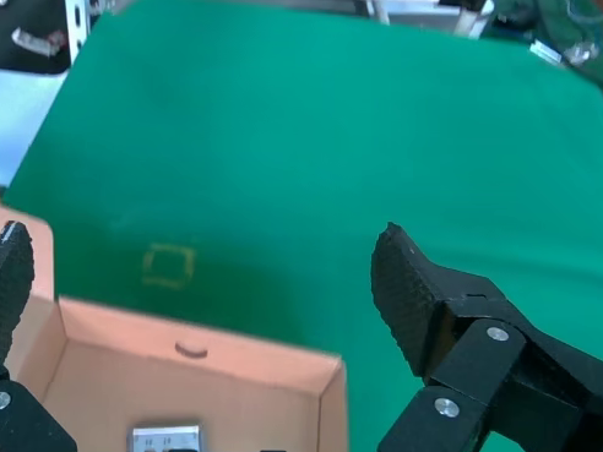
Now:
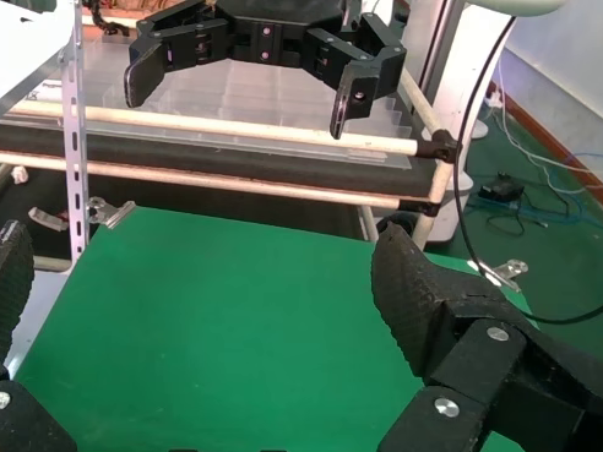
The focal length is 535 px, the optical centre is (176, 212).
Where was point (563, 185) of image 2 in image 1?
[582, 12]
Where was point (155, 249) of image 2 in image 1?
[170, 33]
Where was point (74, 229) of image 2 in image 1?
[72, 20]
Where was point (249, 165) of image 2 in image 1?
out of view
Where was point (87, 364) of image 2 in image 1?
[105, 151]
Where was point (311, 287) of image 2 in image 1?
[356, 71]
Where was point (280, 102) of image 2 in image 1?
out of view
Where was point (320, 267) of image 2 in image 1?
[364, 51]
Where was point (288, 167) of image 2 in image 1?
out of view
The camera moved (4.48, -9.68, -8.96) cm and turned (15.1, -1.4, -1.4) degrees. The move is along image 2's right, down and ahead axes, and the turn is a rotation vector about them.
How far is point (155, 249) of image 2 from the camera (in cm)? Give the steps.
Match in image 1: (170, 33)
Lens distortion: small
Corrected for the turn = (170, 33) rotated by (-15.1, 1.4, 1.4) degrees = (186, 180)
Disparity in y = 180 - 249 = -69 px
Pixels from centre = 180 - 212 = -32 px
Depth = (focal length * move down - pixels from centre * move ahead) / disparity = (535 * (-9.68) - (-32) * (-8.96)) / (-69) = (-5178.8 - 286.72) / (-69) = -5465.52 / (-69) = 79.2 cm
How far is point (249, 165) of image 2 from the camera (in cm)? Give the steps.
Match in image 1: out of view, so can't triangulate
Depth by eye: about 110.6 cm
